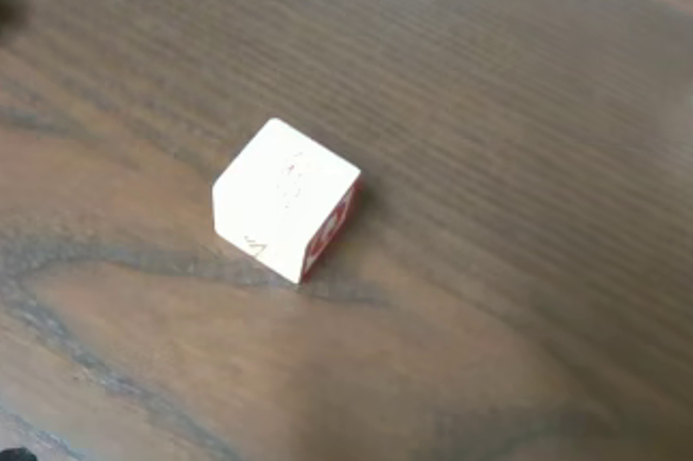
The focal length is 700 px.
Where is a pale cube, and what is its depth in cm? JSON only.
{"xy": [284, 198], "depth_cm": 18.7}
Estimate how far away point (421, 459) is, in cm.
19.3
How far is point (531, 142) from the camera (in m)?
0.247
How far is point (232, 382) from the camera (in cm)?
19.3
